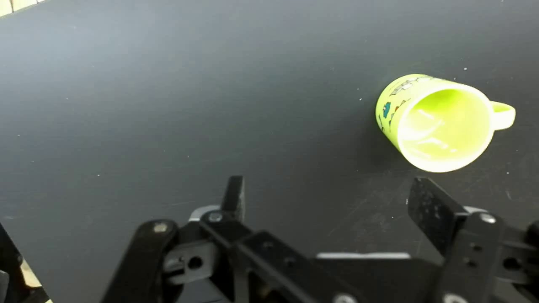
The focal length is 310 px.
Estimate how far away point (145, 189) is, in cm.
44.6
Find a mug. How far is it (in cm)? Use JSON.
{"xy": [438, 118], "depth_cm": 35.4}
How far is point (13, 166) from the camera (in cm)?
44.9
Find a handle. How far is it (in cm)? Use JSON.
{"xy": [504, 110], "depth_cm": 31.4}
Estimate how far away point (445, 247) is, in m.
0.13
